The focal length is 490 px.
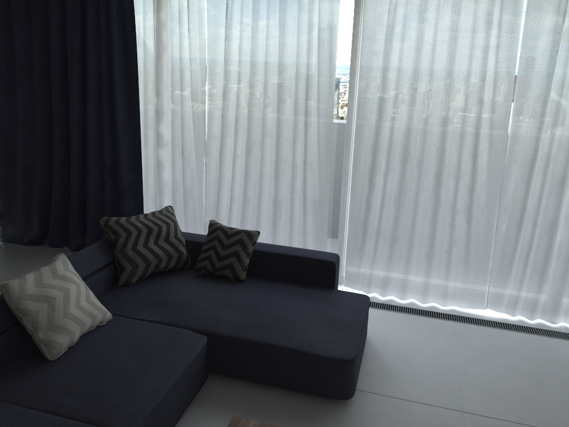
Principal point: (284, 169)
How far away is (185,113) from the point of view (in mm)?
4246

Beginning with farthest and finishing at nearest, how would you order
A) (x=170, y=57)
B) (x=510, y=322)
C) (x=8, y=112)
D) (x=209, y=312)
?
1. (x=8, y=112)
2. (x=170, y=57)
3. (x=510, y=322)
4. (x=209, y=312)

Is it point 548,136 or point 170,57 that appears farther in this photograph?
point 170,57

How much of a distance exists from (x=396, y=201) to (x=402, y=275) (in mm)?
620

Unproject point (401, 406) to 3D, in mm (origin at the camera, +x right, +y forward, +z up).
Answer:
(653, 2741, -1323)

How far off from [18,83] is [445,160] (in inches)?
152

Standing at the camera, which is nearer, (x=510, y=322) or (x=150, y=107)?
(x=510, y=322)

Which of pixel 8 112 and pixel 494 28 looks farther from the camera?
pixel 8 112

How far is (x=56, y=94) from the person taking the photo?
14.6ft

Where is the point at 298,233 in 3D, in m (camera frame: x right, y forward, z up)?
(0.12, 4.23, -0.55)

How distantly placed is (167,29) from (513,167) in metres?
2.99

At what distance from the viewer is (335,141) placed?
4.07 meters

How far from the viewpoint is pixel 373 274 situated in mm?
4025

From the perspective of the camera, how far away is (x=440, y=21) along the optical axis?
3561 mm

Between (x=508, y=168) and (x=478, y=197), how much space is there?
30cm

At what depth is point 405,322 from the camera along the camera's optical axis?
3669mm

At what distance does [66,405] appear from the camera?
2.19m

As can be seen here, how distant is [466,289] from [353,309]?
1165 mm

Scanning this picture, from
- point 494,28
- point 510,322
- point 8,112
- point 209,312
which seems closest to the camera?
point 209,312

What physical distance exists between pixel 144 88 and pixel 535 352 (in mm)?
3668

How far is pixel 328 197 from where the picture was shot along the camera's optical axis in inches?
160

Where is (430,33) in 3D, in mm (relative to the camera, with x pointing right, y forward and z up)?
(1070, 3600, 1001)

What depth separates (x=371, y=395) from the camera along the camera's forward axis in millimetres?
2828
